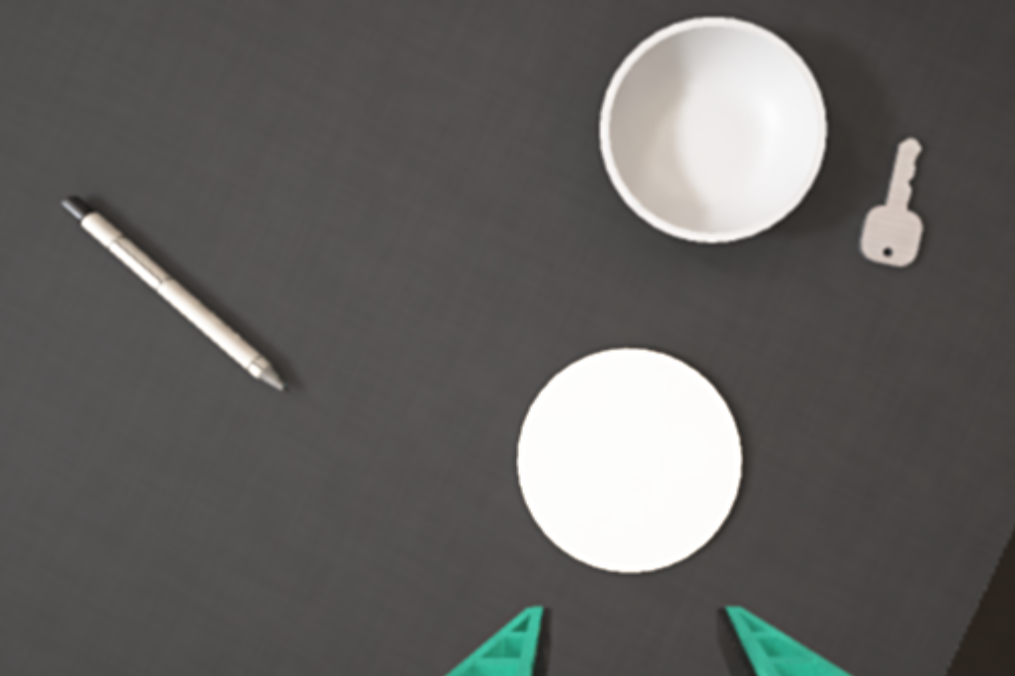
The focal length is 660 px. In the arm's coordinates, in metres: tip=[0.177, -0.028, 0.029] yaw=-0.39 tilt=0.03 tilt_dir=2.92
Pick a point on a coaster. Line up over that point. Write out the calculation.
Coaster: pixel (629, 461)
Spot straight below the gripper: (622, 488)
Gap right in the picture: about 0.003 m
Gap up in the picture: about 0.012 m
Picture right, in the arm's axes = (cos(yaw), sin(yaw)) = (cos(-0.39), sin(-0.39)) = (0.925, -0.380)
Picture up, in the arm's axes = (-sin(yaw), cos(yaw)) = (0.380, 0.925)
Move = gap right * picture right + gap up * picture up = 0.003 * (0.925, -0.380) + 0.012 * (0.380, 0.925) = (0.007, 0.010) m
Target = tip + move = (0.177, -0.028) + (0.007, 0.010) = (0.184, -0.018) m
Length of the move = sqrt(0.007^2 + 0.010^2) = 0.012 m
Lined up to begin with (within 0.02 m)? 0.012 < 0.02, so yes
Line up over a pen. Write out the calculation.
Pen: pixel (173, 291)
Spot straight below the gripper: (622, 488)
Gap right in the picture: about -0.184 m
Gap up in the picture: about 0.081 m
Picture right, in the arm's axes = (cos(yaw), sin(yaw)) = (cos(-0.39), sin(-0.39)) = (0.925, -0.380)
Picture up, in the arm's axes = (-sin(yaw), cos(yaw)) = (0.380, 0.925)
Move = gap right * picture right + gap up * picture up = -0.184 * (0.925, -0.380) + 0.081 * (0.380, 0.925) = (-0.139, 0.145) m
Target = tip + move = (0.177, -0.028) + (-0.139, 0.145) = (0.038, 0.117) m
Length of the move = sqrt((-0.139)^2 + 0.145^2) = 0.201 m
Lined up to begin with (within 0.02 m)? 0.201 >= 0.02, so no
